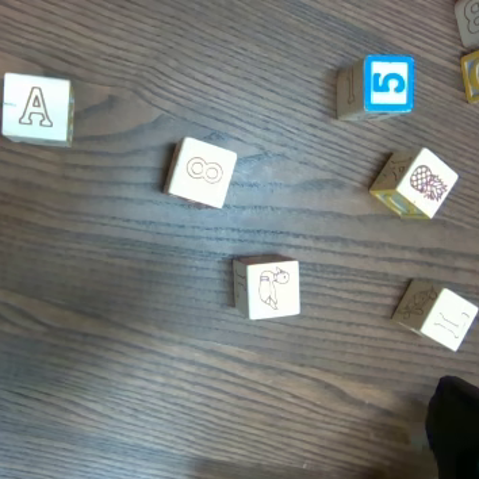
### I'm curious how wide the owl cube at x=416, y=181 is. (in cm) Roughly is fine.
4 centimetres

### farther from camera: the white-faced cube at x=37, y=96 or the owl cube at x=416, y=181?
the owl cube

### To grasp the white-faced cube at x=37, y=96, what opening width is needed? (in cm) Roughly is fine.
3 centimetres

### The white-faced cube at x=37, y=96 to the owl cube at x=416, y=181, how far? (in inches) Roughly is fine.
8 inches

